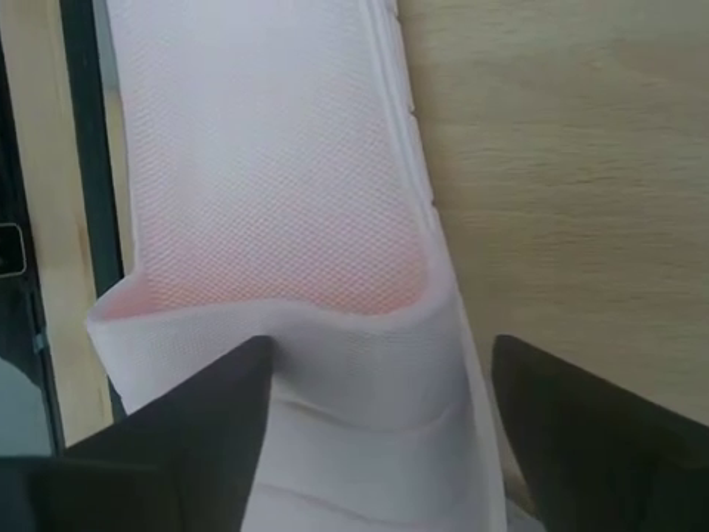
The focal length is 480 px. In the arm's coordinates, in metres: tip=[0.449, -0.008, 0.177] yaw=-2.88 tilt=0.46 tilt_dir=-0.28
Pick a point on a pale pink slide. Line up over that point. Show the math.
Pale pink slide: pixel (259, 163)
Going straight down, the gripper lands at: (391, 348)
Error right in the picture ≈ -0.042 m
Error up in the picture ≈ 0.044 m
Picture right, in the arm's axes = (cos(yaw), sin(yaw)) = (cos(-2.88), sin(-2.88)) = (-0.966, -0.259)
Picture up, in the arm's axes = (-sin(yaw), cos(yaw)) = (0.259, -0.966)
Move = error right × picture right + error up × picture up = -0.042 × (-0.966, -0.259) + 0.044 × (0.259, -0.966) = (0.052, -0.032) m
Goal = tip + move = (0.449, -0.008) + (0.052, -0.032) = (0.501, -0.040) m
Length of the move = √(0.052² + (-0.032)²) = 0.061 m
Lined up before the move (within 0.02 m)? 0.061 ≥ 0.02, so no
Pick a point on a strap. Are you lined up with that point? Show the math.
Strap: pixel (347, 370)
Going straight down, the gripper lands at: (391, 348)
Error right in the picture ≈ -0.011 m
Error up in the picture ≈ -0.006 m
Picture right, in the arm's axes = (cos(yaw), sin(yaw)) = (cos(-2.88), sin(-2.88)) = (-0.966, -0.259)
Picture up, in the arm's axes = (-sin(yaw), cos(yaw)) = (0.259, -0.966)
Move = error right × picture right + error up × picture up = -0.011 × (-0.966, -0.259) + (-0.006) × (0.259, -0.966) = (0.009, 0.009) m
Goal = tip + move = (0.449, -0.008) + (0.009, 0.009) = (0.458, 0.001) m
Length of the move = √(0.009² + 0.009²) = 0.013 m
Lined up (within 0.02 m)? 0.013 < 0.02, so yes
